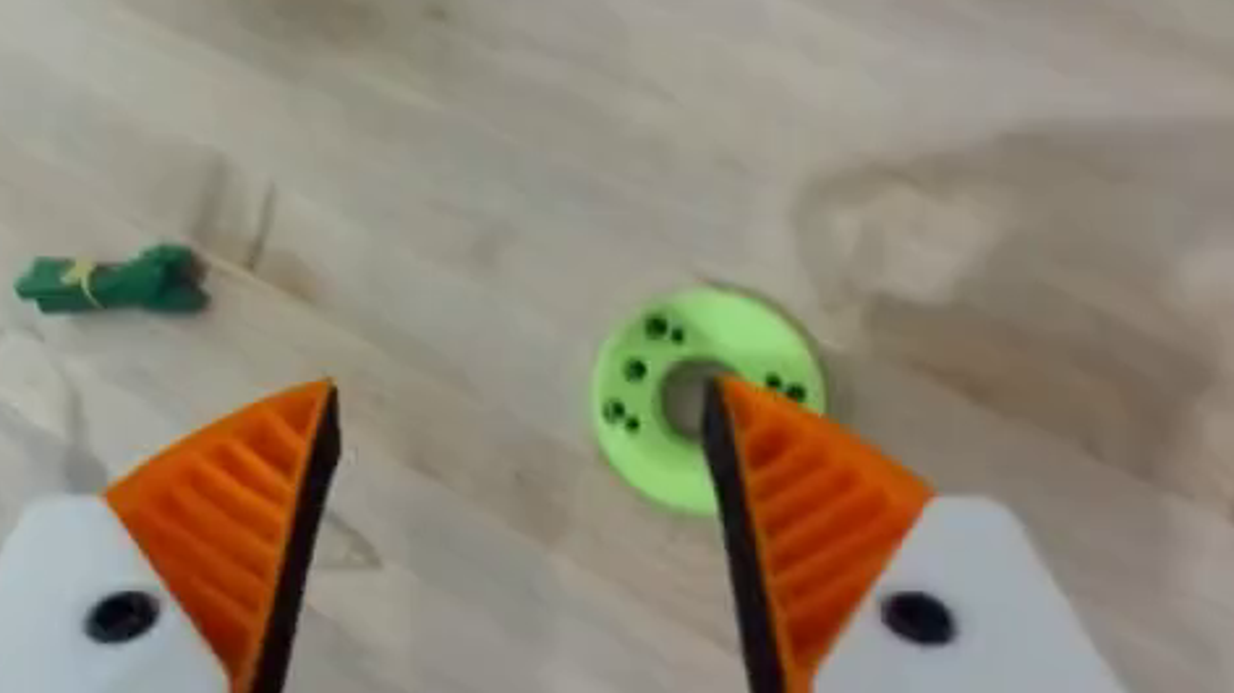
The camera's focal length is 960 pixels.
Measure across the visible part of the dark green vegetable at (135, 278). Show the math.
True size ≈ 9.8 cm
Edges: (16, 278), (202, 278)
Size in the image = 202 - 16 = 186 px
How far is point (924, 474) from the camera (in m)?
0.36
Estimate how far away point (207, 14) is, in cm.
45.8
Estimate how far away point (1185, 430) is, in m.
0.33
